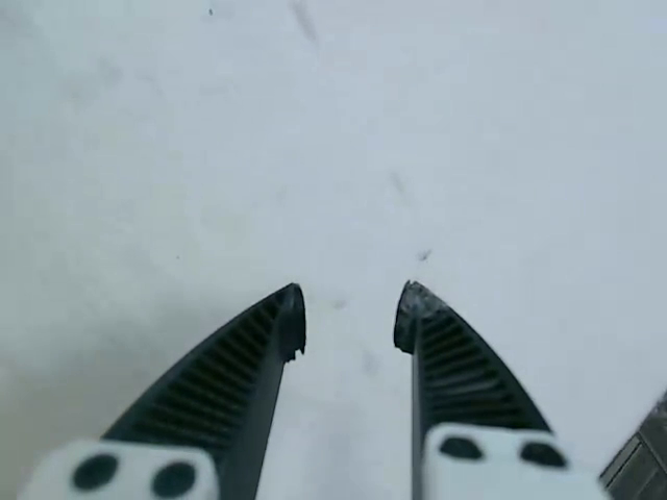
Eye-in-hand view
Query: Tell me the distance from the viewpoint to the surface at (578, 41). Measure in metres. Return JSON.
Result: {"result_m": 0.249}
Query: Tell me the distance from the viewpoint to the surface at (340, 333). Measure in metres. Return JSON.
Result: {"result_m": 0.180}
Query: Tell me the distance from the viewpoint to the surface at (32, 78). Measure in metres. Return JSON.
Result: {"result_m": 0.167}
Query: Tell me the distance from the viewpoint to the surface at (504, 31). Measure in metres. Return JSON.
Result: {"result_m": 0.230}
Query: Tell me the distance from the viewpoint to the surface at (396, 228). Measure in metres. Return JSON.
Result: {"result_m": 0.197}
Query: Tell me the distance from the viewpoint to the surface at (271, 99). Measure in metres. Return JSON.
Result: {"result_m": 0.192}
